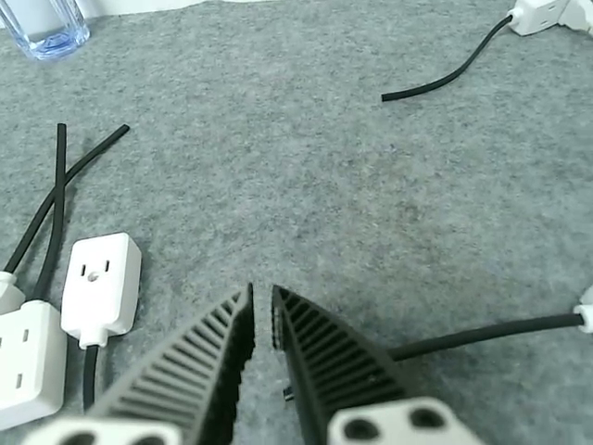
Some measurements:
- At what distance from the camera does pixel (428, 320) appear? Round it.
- I'd estimate 18 centimeters.
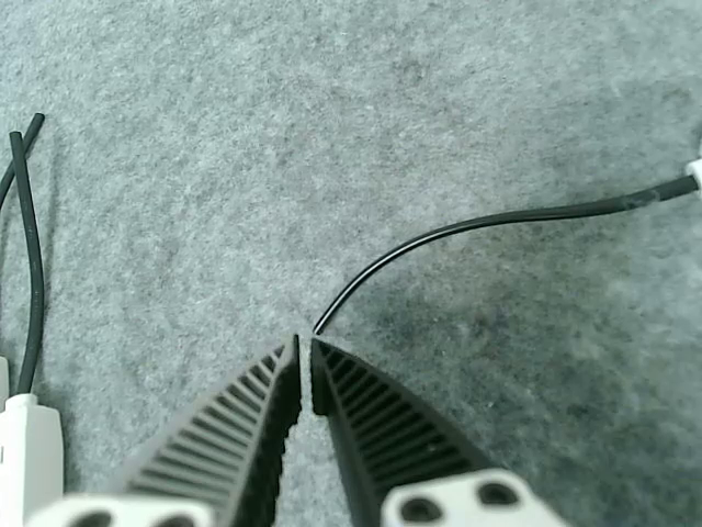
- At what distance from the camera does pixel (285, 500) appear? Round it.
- I'd estimate 16 centimeters.
